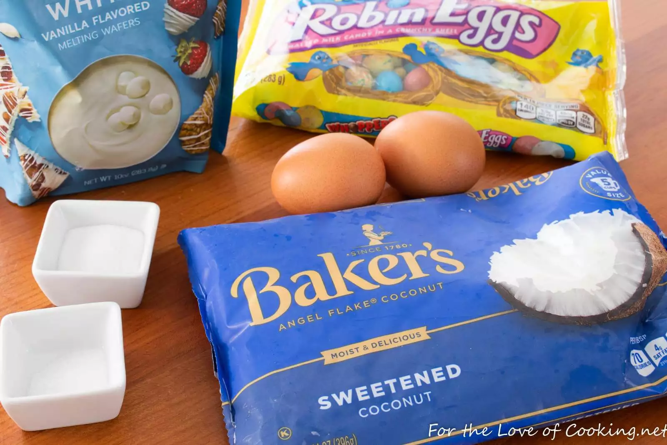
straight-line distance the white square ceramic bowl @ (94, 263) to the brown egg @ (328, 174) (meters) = 0.121
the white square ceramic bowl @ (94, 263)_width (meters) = 0.064
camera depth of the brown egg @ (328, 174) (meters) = 0.479
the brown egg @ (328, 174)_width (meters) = 0.038
